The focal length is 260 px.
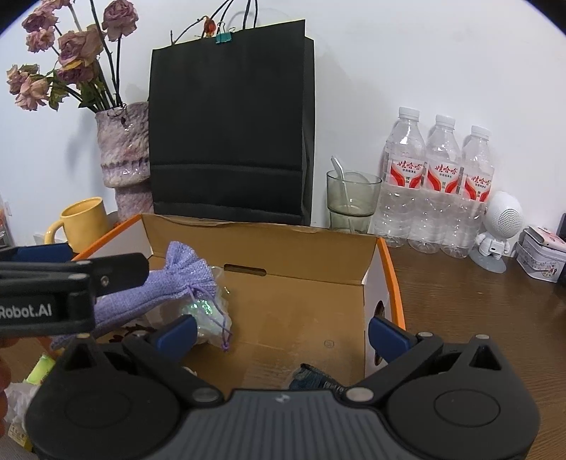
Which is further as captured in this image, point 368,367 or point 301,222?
point 301,222

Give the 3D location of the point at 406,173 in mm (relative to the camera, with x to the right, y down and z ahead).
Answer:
(180, -119, 343)

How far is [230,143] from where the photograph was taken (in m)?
0.33

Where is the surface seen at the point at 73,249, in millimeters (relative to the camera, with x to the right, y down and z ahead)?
(-392, -10, 377)

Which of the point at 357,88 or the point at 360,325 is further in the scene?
the point at 357,88

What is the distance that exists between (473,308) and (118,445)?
37.7 centimetres

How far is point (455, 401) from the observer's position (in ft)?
0.15

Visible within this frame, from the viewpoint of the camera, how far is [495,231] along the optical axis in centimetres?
33.6

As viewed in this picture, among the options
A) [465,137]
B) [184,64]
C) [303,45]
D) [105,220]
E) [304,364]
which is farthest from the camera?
[105,220]

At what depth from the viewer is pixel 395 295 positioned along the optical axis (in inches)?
7.69

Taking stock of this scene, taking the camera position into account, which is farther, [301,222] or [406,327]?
[301,222]

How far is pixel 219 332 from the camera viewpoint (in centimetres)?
20.3

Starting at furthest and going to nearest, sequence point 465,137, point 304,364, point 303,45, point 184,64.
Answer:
point 465,137
point 184,64
point 303,45
point 304,364

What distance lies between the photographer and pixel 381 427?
0.04 meters

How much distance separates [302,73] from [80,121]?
63.8cm

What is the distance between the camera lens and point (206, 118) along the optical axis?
0.32 meters

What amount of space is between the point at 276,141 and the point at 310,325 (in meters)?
0.22

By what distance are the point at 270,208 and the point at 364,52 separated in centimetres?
29.9

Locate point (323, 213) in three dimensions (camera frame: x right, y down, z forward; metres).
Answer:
(0.071, -0.073, 0.459)

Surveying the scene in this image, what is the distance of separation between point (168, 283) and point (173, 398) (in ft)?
0.47

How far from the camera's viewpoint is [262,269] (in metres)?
0.34

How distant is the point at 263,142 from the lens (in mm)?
316

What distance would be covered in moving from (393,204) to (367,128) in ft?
0.43
